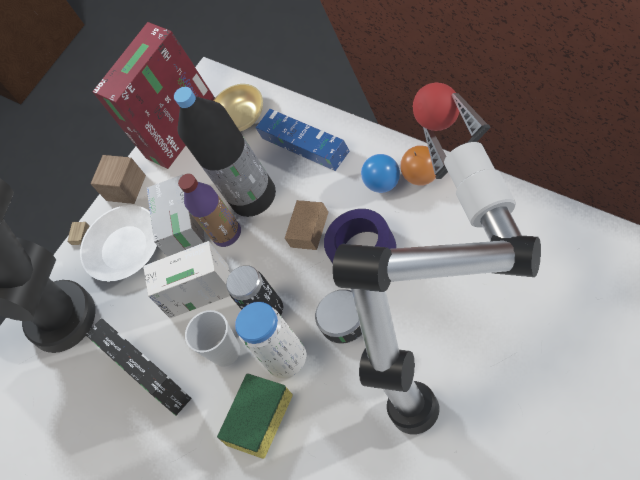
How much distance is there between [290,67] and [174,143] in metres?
1.057

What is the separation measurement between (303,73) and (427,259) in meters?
1.666

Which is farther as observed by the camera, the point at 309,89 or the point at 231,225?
the point at 309,89

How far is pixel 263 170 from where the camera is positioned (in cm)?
200.3

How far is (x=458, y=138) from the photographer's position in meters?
2.726

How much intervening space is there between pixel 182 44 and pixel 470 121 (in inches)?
69.83

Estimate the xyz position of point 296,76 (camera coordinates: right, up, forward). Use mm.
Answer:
(-64, 446, 3118)

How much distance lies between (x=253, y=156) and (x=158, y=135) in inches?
9.20

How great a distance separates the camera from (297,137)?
204.8 centimetres

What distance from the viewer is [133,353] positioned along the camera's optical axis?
186.2 centimetres

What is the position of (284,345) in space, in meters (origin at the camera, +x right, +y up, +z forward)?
(-0.055, -0.164, 1.782)

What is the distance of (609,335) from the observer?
1.722 metres

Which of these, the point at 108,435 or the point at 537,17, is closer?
the point at 108,435

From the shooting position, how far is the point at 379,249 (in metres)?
1.479

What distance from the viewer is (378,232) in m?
1.883

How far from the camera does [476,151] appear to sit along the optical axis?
5.527 ft

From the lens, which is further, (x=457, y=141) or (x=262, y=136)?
(x=457, y=141)
